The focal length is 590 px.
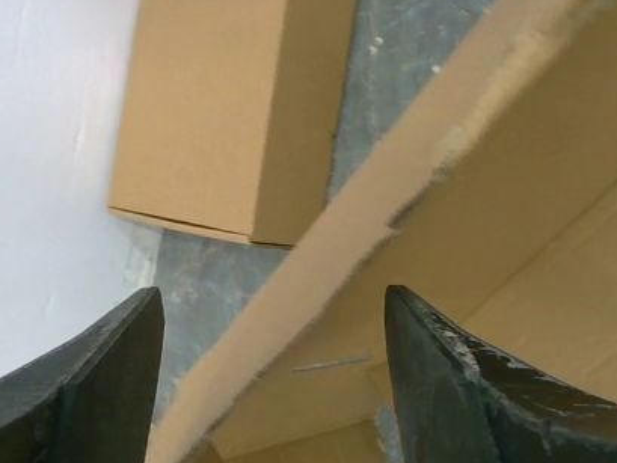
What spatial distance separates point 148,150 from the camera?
1.513ft

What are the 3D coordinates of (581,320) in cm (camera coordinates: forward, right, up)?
(30.2, 13.6, -4.5)

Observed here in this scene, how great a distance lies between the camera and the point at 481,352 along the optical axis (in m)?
0.101

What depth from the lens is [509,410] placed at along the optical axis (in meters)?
0.075

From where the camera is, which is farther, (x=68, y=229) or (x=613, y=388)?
(x=68, y=229)

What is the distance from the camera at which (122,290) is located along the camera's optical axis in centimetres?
53.7

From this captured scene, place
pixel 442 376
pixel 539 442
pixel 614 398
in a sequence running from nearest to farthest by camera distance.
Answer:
pixel 539 442 → pixel 442 376 → pixel 614 398

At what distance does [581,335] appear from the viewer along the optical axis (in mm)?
301

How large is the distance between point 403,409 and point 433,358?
3.1 centimetres

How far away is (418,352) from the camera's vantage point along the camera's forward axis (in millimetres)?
116

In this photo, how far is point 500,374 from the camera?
0.091 metres

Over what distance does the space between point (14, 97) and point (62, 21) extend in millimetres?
74

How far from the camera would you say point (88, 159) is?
0.491 meters

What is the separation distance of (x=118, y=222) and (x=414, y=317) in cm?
44.4

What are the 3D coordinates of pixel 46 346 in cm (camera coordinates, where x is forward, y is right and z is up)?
(49.6, -22.7, -9.9)

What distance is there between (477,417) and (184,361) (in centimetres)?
45.4

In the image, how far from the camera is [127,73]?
1.649 feet

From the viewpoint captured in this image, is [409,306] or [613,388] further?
[613,388]

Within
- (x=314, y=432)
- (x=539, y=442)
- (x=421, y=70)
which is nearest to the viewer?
(x=539, y=442)

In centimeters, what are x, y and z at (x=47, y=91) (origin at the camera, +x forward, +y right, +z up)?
(46.1, -21.1, 11.3)

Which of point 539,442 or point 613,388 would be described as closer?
point 539,442

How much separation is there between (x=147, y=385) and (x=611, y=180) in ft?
0.815

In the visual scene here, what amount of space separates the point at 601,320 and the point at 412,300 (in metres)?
0.205
